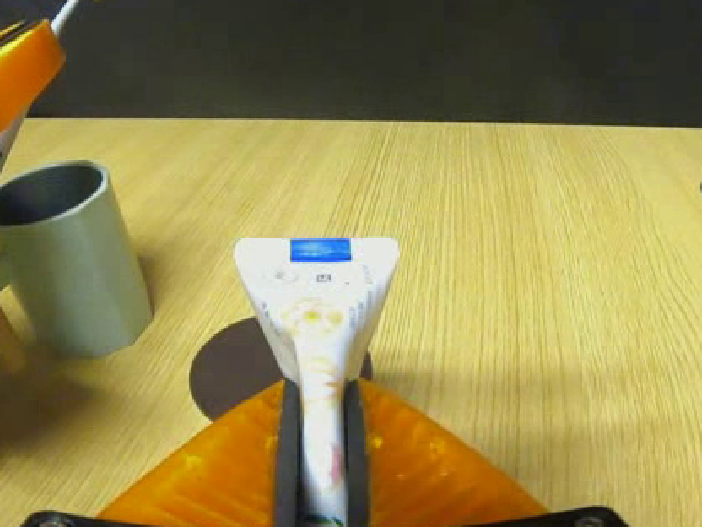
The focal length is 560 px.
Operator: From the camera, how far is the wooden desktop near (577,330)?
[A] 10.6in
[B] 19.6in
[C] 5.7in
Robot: A
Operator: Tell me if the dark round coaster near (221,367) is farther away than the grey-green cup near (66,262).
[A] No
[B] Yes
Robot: B
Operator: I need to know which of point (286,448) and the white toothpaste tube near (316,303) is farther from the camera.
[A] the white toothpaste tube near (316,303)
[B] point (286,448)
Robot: A
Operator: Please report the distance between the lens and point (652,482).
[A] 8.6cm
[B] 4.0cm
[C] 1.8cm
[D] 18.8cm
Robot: D
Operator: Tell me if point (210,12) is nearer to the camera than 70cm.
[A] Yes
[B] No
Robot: A
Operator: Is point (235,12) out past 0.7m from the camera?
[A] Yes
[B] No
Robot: B
